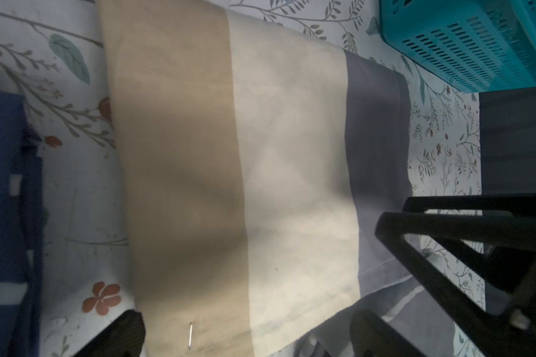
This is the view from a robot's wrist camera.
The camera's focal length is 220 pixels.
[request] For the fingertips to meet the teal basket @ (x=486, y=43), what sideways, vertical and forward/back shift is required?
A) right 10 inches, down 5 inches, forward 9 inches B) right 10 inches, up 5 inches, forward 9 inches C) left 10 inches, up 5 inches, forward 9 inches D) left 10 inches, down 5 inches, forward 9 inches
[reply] B)
